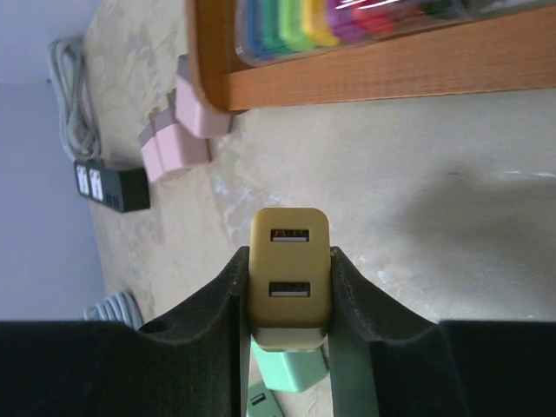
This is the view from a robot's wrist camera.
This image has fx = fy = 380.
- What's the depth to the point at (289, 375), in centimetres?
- about 21.0 centimetres
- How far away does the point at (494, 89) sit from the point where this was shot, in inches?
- about 4.1 inches
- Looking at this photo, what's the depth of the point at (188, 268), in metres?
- about 0.371 metres
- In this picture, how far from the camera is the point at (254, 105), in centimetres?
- about 19.8 centimetres
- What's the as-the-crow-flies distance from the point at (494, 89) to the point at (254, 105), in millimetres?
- about 121 millimetres
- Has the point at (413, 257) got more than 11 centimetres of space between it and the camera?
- yes
